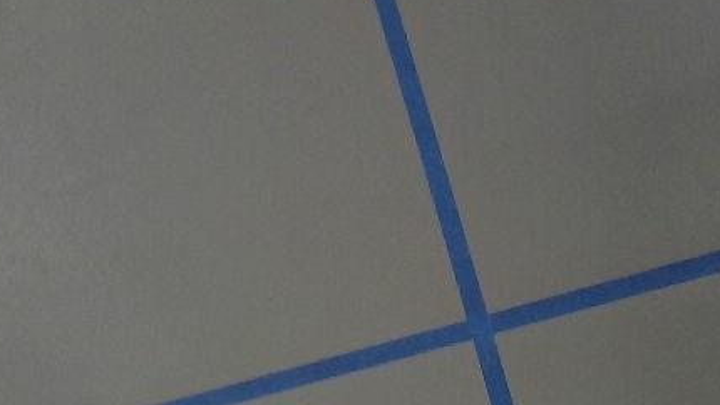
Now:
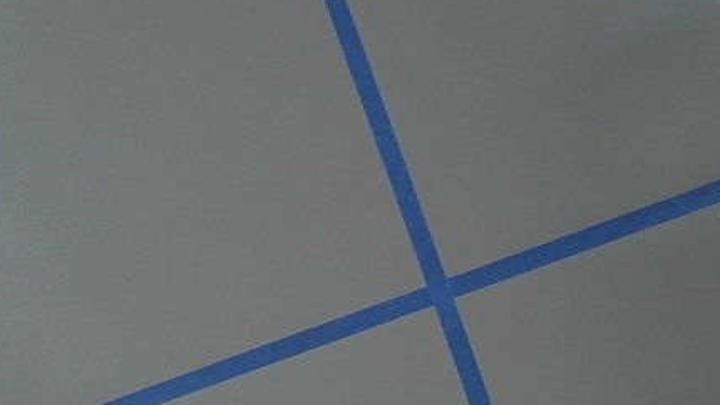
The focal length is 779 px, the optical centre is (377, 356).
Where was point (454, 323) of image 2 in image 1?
[492, 359]
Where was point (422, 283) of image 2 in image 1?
[463, 317]
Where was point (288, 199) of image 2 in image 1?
[331, 222]
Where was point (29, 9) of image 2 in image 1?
[86, 15]
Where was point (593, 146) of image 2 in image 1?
[647, 189]
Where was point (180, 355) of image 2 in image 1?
[209, 372]
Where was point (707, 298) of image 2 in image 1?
out of view
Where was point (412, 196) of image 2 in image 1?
[458, 227]
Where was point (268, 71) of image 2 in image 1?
[321, 91]
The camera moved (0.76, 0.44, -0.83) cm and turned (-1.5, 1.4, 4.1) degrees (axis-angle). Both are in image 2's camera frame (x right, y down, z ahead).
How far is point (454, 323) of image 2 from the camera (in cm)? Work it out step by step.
In image 1: (492, 359)
Lens distortion: small
Without the rotation = (492, 359) rotated by (1.5, -1.4, -4.1) degrees = (472, 331)
Shift in x = 472 - 454 = 18 px
Pixels from centre = 472 - 377 = 95 px
Depth = (focal length * move right - pixels from centre * move ahead) / shift = (779 * 0.76 - 95 * (-0.83)) / 18 = (592.04 - (-78.85)) / 18 = 670.89 / 18 = 37.3 cm
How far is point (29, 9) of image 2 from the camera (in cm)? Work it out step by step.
In image 1: (86, 15)
Lens distortion: small
Without the rotation = (86, 15) rotated by (1.5, -1.4, -4.1) degrees = (36, 10)
Shift in x = 36 - 29 = 7 px, too small to triangulate
Depth by eye ≈ 39.4 cm
